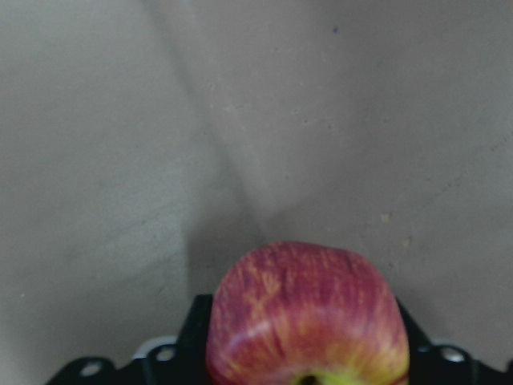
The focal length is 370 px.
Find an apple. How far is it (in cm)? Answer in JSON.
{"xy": [305, 314], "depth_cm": 9.6}
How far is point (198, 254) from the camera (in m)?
0.147
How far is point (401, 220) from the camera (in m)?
0.145
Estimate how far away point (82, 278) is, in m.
0.149
